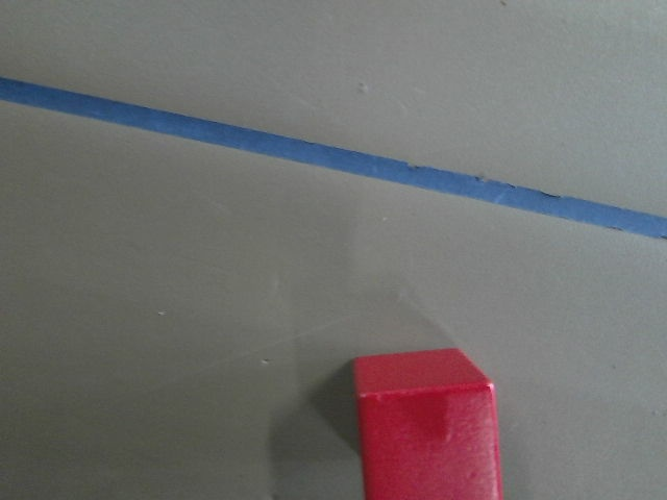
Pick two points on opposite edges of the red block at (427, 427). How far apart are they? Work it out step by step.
Physical span: about 4.9 cm
Opposite edges: (360, 433), (496, 422)
Span in the image = sqrt((496 - 360)^2 + (433 - 422)^2) = 136 px
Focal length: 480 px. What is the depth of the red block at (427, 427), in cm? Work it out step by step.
Depth = focal length * physical span / span in the image = 480 * 4.9 / 136 = 17.3 cm
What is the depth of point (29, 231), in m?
0.22
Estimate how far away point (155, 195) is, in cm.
21.7
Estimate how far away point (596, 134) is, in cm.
21.5
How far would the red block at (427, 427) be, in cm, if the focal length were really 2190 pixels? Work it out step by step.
Depth = focal length * physical span / span in the image = 2190 * 4.9 / 136 = 78.9 cm
